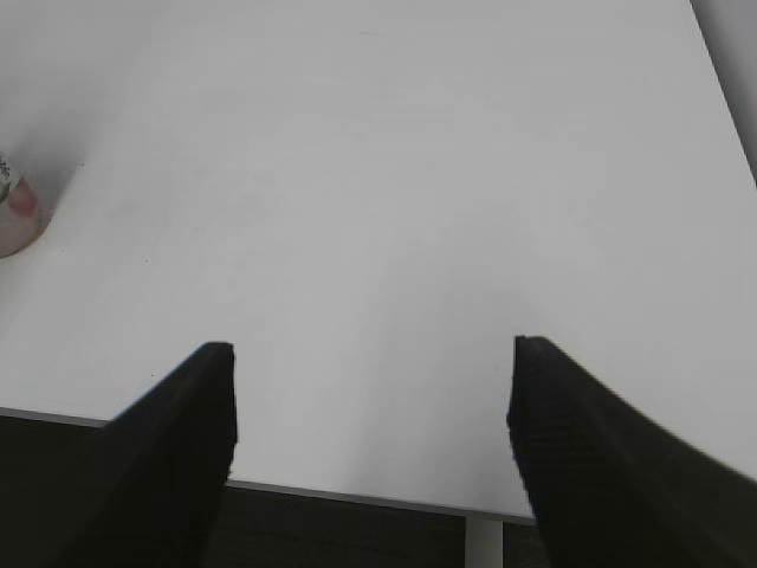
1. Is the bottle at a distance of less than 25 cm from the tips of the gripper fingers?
No
